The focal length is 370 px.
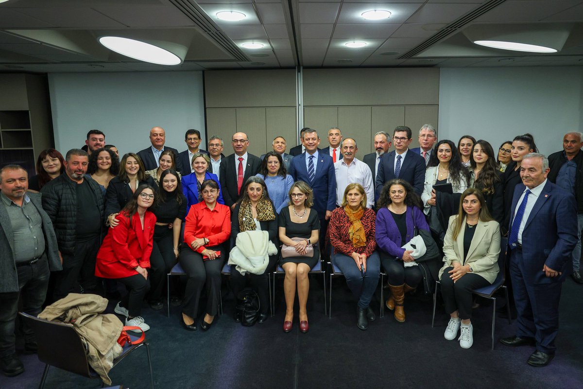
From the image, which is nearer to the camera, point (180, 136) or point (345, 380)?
point (345, 380)

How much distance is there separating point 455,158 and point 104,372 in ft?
11.6

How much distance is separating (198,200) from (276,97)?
12.1 feet

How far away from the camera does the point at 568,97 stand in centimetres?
736

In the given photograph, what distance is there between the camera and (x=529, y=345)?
3193 mm

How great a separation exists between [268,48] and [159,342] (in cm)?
418

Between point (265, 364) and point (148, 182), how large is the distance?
7.09 ft

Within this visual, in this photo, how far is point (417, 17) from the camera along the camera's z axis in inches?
160

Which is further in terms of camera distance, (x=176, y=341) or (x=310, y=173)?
(x=310, y=173)

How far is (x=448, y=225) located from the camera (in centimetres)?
355

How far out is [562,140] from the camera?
762 centimetres

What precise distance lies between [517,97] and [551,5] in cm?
424

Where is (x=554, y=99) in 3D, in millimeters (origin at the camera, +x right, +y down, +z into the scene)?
(5196, -1870, 7379)

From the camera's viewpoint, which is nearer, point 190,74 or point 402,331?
point 402,331

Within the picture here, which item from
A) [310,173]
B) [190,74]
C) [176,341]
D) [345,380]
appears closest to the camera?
[345,380]

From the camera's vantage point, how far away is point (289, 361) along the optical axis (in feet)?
9.94

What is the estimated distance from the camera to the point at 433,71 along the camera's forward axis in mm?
7152

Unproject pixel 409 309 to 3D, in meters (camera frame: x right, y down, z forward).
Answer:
(1.23, 1.20, 3.88)

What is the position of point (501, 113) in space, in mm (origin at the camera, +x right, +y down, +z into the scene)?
(4197, -1616, 7449)

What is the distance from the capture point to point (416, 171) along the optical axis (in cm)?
418

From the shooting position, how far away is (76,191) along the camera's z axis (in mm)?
3488

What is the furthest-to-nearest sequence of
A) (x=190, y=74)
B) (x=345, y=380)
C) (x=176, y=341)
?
(x=190, y=74) > (x=176, y=341) > (x=345, y=380)

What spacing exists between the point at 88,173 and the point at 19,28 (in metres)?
1.95
